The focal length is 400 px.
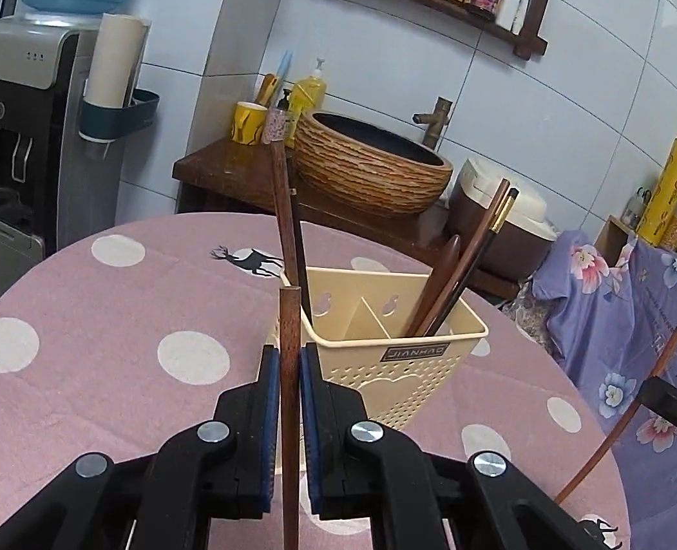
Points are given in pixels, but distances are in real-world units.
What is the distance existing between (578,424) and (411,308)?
377mm

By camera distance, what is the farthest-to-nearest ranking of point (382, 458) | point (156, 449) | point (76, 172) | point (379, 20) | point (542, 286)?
point (379, 20), point (542, 286), point (76, 172), point (156, 449), point (382, 458)

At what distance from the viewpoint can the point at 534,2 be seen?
0.84 m

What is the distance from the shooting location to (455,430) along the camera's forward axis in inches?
15.33

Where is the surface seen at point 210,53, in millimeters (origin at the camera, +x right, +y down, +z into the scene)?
(-257, -465, 701)

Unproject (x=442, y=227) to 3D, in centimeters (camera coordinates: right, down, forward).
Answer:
(25.6, -11.2, 93.7)

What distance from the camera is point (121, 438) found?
250 millimetres

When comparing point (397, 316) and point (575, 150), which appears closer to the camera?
point (397, 316)

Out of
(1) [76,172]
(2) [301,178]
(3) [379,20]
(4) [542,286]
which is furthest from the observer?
(3) [379,20]

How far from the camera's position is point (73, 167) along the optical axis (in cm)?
61.8

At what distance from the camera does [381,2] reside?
0.94 metres

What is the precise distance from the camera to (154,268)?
1.432 feet

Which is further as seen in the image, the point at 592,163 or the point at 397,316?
the point at 592,163

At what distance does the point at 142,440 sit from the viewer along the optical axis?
25.7 cm

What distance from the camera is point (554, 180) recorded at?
1.14 metres

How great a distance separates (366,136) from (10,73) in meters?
0.88

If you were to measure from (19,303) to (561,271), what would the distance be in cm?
95.3

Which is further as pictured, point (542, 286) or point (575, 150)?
point (575, 150)

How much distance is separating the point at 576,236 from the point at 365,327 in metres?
0.82

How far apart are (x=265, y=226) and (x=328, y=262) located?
12.1 cm

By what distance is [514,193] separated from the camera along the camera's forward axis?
28.8cm

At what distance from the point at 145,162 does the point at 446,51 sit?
88.3 centimetres

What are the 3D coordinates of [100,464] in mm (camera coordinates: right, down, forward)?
(-43, 37, 58)
